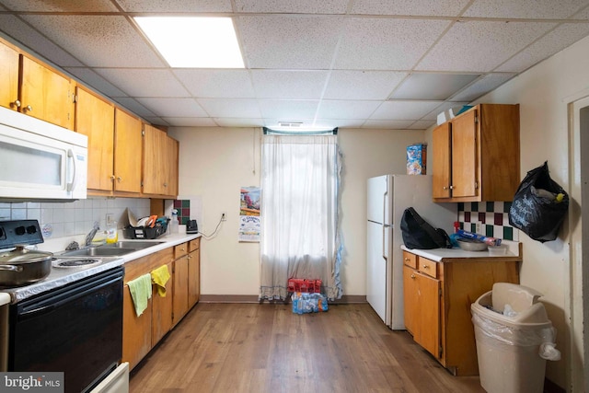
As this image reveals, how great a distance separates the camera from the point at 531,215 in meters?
1.74

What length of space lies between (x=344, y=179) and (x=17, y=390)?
324 cm

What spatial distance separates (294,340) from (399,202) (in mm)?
1704

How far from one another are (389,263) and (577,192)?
1541 mm

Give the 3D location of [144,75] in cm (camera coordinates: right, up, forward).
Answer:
(-118, 95, 216)

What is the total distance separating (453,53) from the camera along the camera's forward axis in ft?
6.01

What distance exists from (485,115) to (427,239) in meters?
1.13

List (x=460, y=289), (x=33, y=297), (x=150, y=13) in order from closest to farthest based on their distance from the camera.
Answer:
(x=33, y=297)
(x=150, y=13)
(x=460, y=289)

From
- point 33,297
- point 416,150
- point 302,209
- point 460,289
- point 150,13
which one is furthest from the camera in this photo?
point 302,209

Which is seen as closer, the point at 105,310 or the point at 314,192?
the point at 105,310

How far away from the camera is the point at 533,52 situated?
5.95ft

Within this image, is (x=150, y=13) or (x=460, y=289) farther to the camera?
(x=460, y=289)

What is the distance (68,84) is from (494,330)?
3167mm

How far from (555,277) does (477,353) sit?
76 cm

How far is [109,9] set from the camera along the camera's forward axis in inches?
56.9

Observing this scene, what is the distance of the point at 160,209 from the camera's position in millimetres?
3498

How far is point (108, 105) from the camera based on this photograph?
7.11ft

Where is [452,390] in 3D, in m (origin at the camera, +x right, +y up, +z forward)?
(1.10, -1.35, 1.91)

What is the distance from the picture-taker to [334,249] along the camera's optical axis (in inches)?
138

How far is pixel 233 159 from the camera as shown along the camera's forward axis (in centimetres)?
361

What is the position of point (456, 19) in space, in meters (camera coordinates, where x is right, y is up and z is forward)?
(0.89, 0.97, 1.50)

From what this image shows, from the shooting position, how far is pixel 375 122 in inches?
132

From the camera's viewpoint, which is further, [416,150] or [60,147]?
[416,150]
